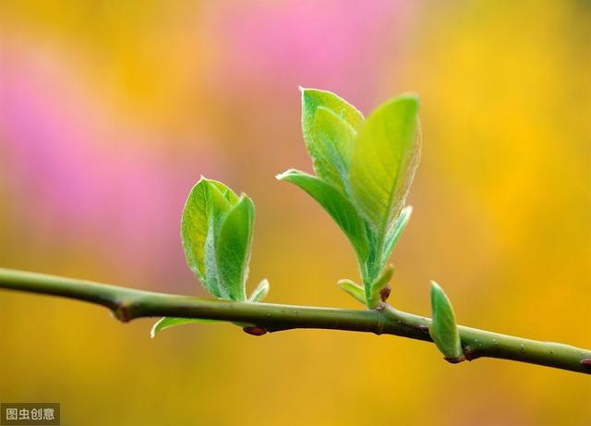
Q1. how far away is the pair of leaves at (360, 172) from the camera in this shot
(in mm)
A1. 143 mm.

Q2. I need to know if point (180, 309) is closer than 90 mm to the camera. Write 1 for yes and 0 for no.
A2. 0

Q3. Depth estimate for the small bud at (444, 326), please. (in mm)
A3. 141 mm.

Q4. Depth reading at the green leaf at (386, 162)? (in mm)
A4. 142 mm.

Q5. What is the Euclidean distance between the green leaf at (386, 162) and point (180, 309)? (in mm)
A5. 33 mm.

